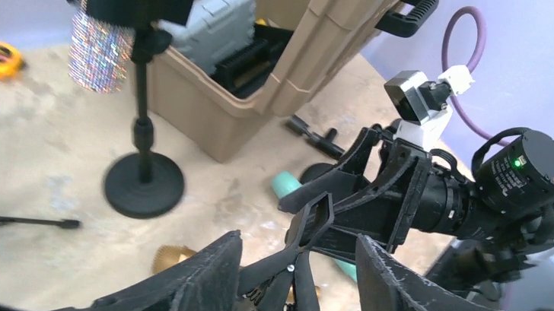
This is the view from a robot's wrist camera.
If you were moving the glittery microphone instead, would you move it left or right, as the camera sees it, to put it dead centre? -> right
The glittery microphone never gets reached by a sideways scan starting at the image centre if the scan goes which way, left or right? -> right
